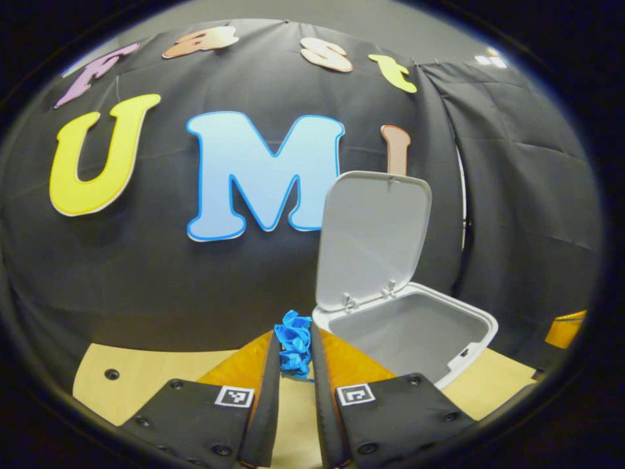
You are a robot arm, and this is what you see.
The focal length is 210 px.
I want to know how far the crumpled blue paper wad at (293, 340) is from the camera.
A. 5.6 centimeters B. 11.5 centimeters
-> B.
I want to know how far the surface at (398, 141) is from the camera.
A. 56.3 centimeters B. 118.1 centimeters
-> A.
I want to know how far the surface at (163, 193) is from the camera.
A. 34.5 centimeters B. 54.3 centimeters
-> A.
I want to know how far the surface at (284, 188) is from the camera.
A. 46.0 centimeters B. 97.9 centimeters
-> A.
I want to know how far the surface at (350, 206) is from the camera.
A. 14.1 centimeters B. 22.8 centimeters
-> B.
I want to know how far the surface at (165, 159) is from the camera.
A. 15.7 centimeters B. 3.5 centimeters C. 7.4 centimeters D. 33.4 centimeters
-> D.
